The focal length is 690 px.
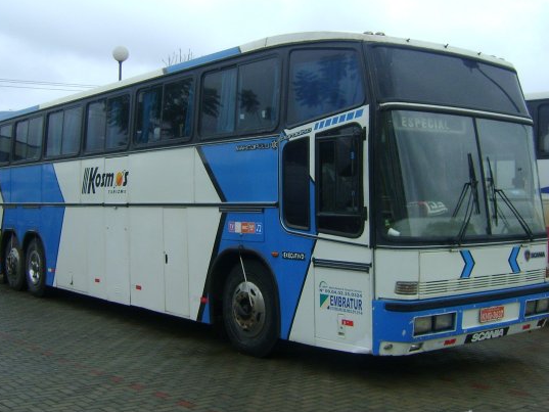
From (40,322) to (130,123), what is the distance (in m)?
3.49

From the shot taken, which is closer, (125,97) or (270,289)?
(270,289)

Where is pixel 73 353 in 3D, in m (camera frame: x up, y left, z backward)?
(-1.85, 2.53, -8.63)

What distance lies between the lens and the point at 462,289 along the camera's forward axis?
680 cm

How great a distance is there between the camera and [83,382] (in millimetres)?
7134

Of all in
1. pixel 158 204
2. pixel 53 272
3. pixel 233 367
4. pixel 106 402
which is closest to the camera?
pixel 106 402

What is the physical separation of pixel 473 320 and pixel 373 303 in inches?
45.0

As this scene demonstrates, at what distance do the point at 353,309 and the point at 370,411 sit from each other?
3.44 feet

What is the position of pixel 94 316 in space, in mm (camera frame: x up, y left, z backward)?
(-1873, 3054, -11657)

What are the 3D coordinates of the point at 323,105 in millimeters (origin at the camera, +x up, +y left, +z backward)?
(1059, -518, -7221)

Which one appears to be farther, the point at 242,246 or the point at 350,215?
the point at 242,246

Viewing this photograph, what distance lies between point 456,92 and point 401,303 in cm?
243

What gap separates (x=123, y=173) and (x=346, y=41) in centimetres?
485

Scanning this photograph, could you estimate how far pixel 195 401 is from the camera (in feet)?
21.0

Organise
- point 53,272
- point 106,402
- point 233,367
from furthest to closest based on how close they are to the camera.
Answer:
point 53,272
point 233,367
point 106,402

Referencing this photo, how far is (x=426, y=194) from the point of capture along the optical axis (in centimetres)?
664

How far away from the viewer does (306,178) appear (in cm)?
731

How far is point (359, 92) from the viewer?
6.80 meters

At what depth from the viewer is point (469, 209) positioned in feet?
22.8

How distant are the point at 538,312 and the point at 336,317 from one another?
234cm

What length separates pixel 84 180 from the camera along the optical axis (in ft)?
38.6

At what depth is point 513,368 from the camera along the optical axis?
300 inches

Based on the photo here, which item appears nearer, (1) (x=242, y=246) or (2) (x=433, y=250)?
(2) (x=433, y=250)
